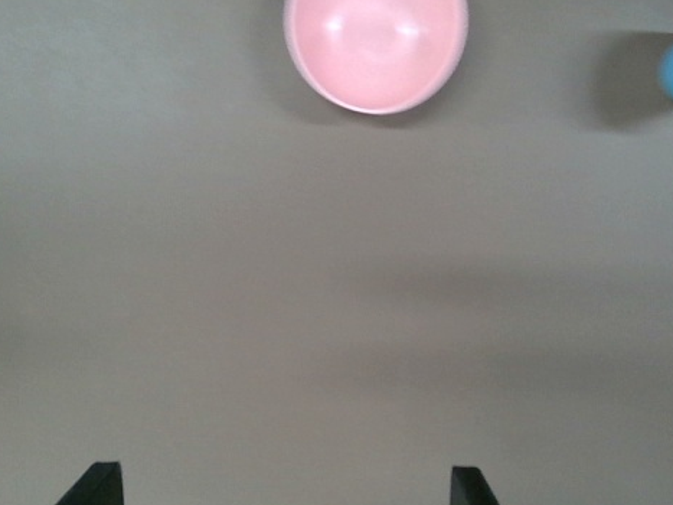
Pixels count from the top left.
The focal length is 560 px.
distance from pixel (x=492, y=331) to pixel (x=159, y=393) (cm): 33.3
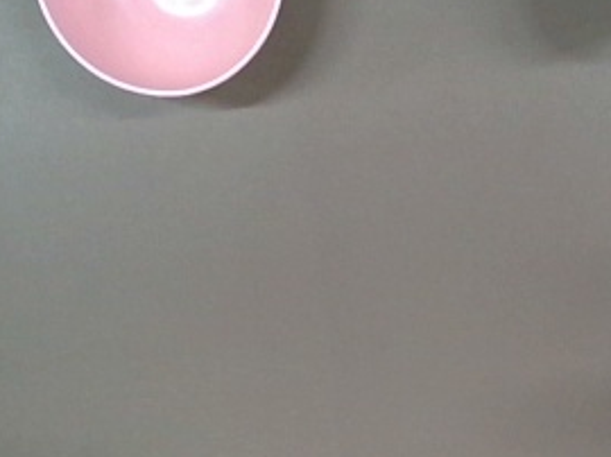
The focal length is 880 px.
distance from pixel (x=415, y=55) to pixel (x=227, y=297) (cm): 19.2
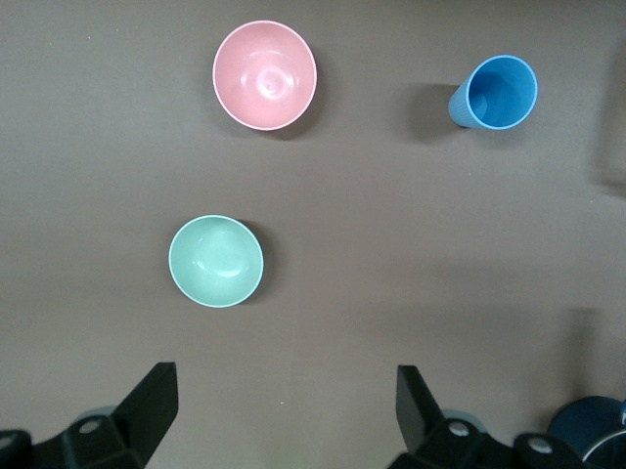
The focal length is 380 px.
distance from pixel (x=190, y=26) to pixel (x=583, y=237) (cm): 66.2
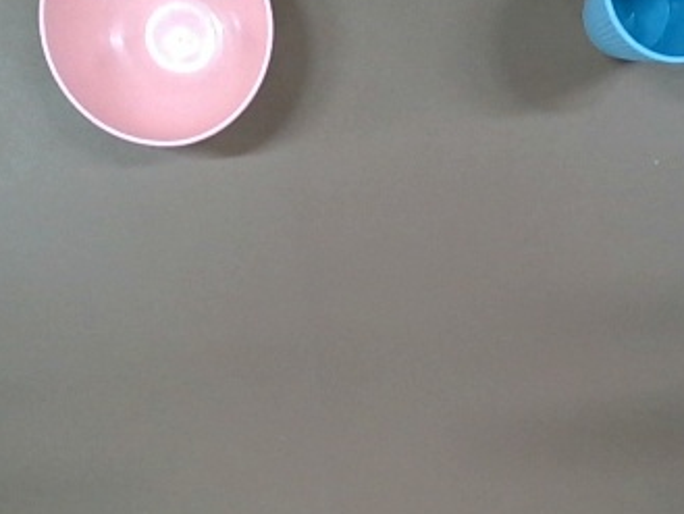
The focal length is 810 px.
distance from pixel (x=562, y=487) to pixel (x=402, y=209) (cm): 23.1
